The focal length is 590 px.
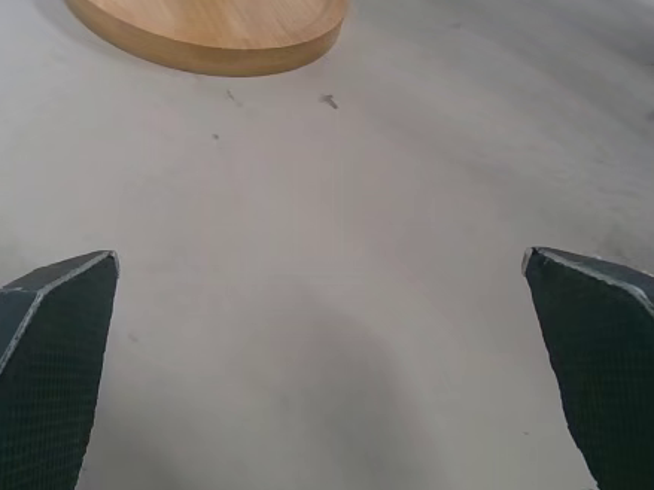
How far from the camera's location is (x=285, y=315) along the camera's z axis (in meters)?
0.143

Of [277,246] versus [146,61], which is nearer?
[277,246]

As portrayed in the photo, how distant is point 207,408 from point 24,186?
77mm

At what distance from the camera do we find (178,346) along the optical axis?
0.129 meters

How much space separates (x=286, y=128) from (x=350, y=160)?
0.077 feet

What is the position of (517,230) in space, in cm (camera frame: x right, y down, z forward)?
(5.9, -0.5, 19.0)

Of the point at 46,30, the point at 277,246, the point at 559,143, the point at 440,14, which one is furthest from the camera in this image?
the point at 440,14

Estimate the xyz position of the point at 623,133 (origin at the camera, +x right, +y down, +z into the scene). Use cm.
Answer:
(11.9, -4.5, 24.8)

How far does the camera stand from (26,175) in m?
0.148

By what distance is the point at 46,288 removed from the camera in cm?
7.1

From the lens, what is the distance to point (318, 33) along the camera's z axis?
0.222 metres

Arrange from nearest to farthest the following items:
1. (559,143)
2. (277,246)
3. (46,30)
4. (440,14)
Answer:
(277,246) < (46,30) < (559,143) < (440,14)

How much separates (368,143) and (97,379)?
0.134m

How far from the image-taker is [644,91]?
0.278 m

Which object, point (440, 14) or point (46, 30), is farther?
point (440, 14)

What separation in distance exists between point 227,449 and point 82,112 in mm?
112

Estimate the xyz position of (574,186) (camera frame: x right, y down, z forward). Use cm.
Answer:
(8.6, -2.0, 21.5)

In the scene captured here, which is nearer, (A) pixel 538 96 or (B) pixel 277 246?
(B) pixel 277 246

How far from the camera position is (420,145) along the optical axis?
207mm

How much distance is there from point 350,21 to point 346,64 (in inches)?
1.34

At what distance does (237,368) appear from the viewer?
0.425 ft

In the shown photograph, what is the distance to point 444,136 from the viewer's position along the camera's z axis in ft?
0.701

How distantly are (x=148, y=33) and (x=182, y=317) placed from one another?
0.113 m
